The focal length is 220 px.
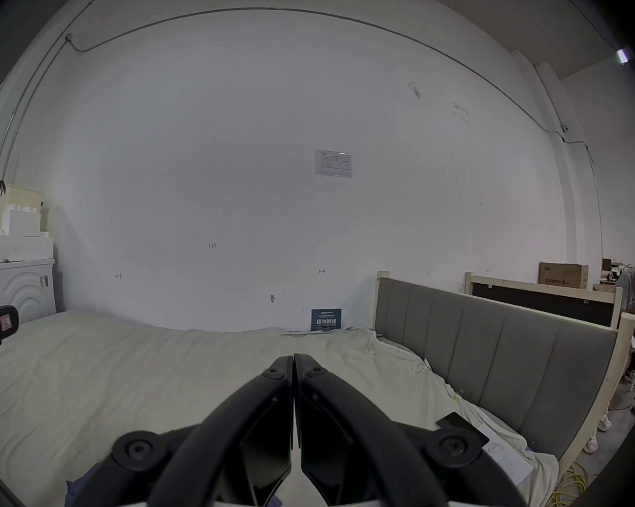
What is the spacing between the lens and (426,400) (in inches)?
19.65

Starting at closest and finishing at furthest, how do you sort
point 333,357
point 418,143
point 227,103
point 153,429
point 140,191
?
1. point 153,429
2. point 333,357
3. point 140,191
4. point 227,103
5. point 418,143

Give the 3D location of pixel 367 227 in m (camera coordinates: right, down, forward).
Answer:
(0.296, -0.158, 1.299)

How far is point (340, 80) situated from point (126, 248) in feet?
5.896

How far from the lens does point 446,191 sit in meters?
1.436

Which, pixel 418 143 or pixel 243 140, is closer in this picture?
pixel 243 140

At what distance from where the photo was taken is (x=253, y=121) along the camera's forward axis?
1149 mm

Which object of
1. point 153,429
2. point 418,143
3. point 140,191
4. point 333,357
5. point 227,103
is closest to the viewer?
point 153,429

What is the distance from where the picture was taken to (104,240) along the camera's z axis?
3.121ft

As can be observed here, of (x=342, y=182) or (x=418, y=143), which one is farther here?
(x=418, y=143)

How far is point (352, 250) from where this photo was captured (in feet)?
4.202

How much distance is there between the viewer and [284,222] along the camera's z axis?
1198 mm

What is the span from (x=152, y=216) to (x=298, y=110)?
109.8 centimetres

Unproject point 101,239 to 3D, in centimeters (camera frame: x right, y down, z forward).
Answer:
(-135.1, -10.2, 94.7)

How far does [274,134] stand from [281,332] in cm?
113.3

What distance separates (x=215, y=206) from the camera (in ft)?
3.659

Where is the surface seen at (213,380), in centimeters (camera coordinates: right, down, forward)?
(-32.9, 41.2, 58.3)

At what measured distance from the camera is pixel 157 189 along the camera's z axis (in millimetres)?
1036

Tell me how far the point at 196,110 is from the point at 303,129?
701mm

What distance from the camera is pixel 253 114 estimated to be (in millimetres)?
1148

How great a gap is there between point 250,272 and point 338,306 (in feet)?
1.763

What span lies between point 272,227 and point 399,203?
0.806 m
